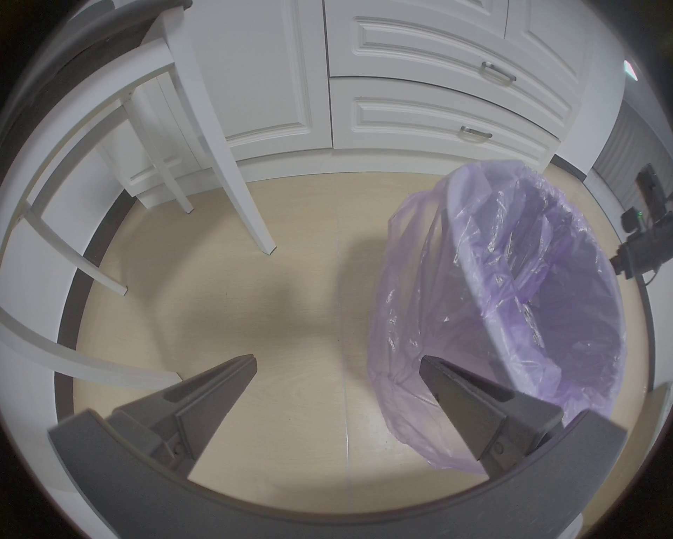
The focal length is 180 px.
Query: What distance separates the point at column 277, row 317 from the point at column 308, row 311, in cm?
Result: 5.7 cm.
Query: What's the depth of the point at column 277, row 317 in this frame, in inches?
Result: 12.2 in.
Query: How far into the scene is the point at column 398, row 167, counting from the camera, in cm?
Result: 48.9 cm.
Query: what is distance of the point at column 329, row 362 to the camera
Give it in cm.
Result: 27.1 cm.
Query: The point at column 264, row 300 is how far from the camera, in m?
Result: 0.326 m.
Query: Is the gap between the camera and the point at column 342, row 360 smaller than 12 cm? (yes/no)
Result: No.
